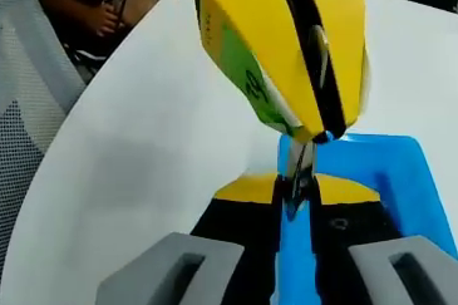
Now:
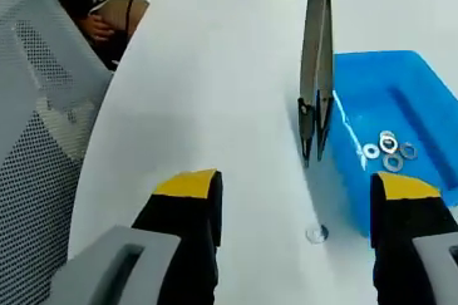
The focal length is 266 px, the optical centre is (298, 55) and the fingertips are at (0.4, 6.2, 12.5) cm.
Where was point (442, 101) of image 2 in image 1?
[430, 211]
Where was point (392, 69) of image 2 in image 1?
[385, 156]
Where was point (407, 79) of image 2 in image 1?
[398, 170]
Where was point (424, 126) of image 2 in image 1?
[403, 230]
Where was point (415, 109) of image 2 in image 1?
[398, 206]
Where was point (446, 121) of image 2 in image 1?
[426, 232]
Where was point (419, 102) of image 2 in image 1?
[404, 201]
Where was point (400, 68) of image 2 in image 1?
[395, 157]
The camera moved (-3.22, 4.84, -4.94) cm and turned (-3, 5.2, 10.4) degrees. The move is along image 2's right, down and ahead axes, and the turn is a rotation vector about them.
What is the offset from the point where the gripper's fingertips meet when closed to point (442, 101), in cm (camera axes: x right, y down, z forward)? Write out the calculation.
In image 1: (430, 211)
Lens distortion: too large to triangulate
Depth by eye ≈ 22.4 cm
Right of the camera ≈ 13.7 cm
Down from the camera ≈ 4.3 cm
From the fingertips = (right, down, depth) - fingertips = (13.7, 4.3, 22.4) - (0.4, 6.2, 12.5) = (13.3, -1.9, 9.9) cm
Would closing now pinch that exact spot? no
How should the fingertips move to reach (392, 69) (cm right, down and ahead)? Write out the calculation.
In image 1: (385, 156)
Lens distortion: too large to triangulate
Depth by eye ≈ 27.3 cm
Right of the camera ≈ 10.1 cm
Down from the camera ≈ 1.5 cm
From the fingertips = (right, down, depth) - fingertips = (10.1, 1.5, 27.3) - (0.4, 6.2, 12.5) = (9.7, -4.7, 14.8) cm
Would closing now pinch that exact spot? no
